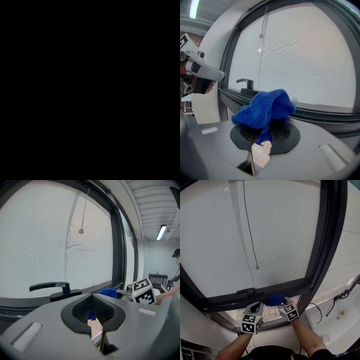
Along the viewing direction, how far away is the blue cloth at <264, 107>? (Unit: cm) Use a full sentence.
The blue cloth at <264, 107> has a depth from the camera of 6.6 cm.
Calculate the distance from pixel <260, 42> to the blue cloth at <264, 107>. (Unit: cm) Use a full sentence.
The actual distance between pixel <260, 42> and the blue cloth at <264, 107> is close to 34.2 cm.
How far does the camera sit from pixel <260, 42>? (Unit: cm) Use a full sentence.
The camera is separated from pixel <260, 42> by 23.5 cm.
Depth-wise, which is further back, pixel <265, 108> or pixel <219, 95>? Use a full sentence.
Between pixel <265, 108> and pixel <219, 95>, the more distant from the lens is pixel <219, 95>.
I need to know: is pixel <240, 75> nearer the camera than pixel <289, 48> is? Answer yes or no.
no
What depth does the camera see pixel <288, 55> at? (Unit: cm) Use a full sentence.
Along the camera's viewing axis, pixel <288, 55> is 17.0 cm out.
Estimate the camera's range to pixel <296, 58>. (Unit: cm) Use a full sentence.
Seen from the camera, pixel <296, 58> lies at a depth of 15.7 cm.
Measure how far pixel <288, 55> and pixel <219, 95> are from each other. (Unit: cm) Use a full sentence.
A straight line from pixel <288, 55> to pixel <219, 95> would be 60.5 cm long.
